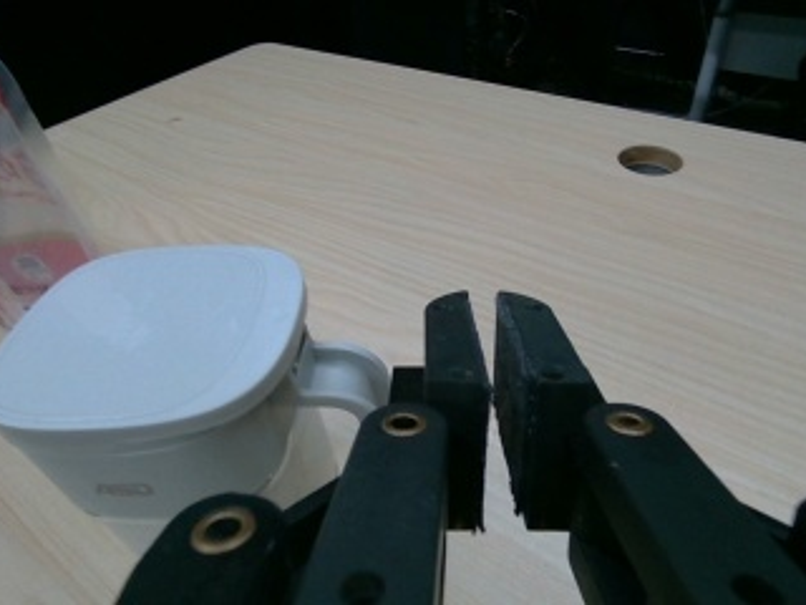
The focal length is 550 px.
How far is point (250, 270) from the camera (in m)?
0.177
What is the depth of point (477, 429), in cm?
7.9
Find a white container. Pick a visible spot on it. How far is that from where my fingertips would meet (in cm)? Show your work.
Where the fingertips would meet: pixel (478, 334), depth ≈ 11.2 cm
White container: pixel (152, 379), depth ≈ 14.4 cm
Forward = object depth − fingertip depth = 14.4 − 11.2 = 3.2 cm
Right of the fingertips ≈ -8.4 cm
Down from the fingertips ≈ 1.4 cm
Total distance = √(forward² + right² + down²) = √(3.2² + (-8.4)² + 1.4²) = 9.1 cm
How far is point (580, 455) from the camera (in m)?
0.072
